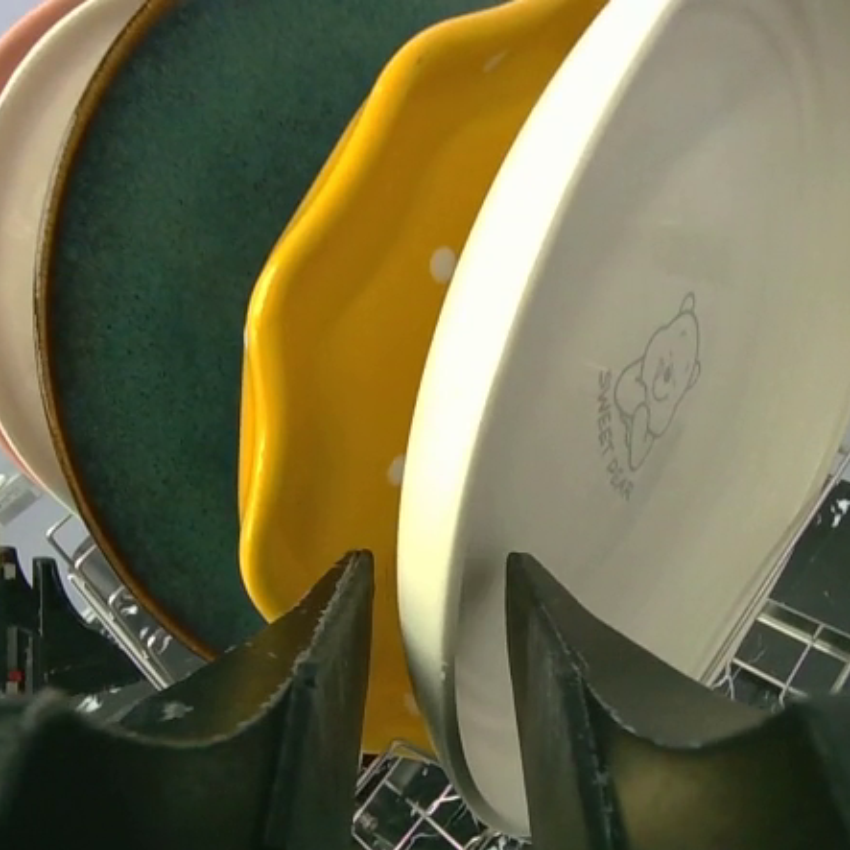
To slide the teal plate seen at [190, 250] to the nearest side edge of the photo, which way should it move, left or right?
left
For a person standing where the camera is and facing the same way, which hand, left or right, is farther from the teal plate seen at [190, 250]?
right
